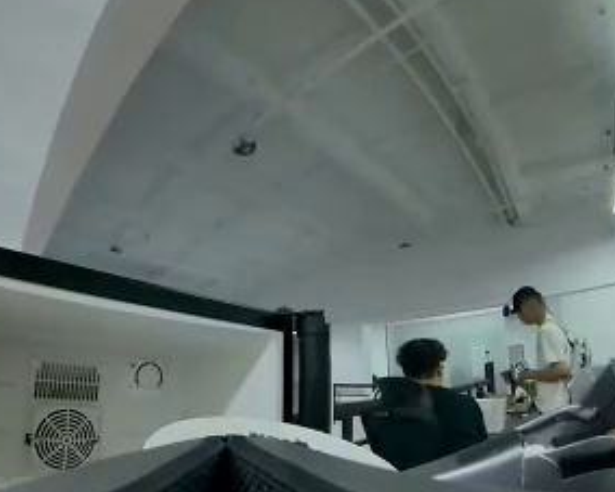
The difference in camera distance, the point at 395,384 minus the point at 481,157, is -2.20 meters.
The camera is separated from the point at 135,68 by 0.97 meters.
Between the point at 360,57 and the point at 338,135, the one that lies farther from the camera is the point at 338,135.
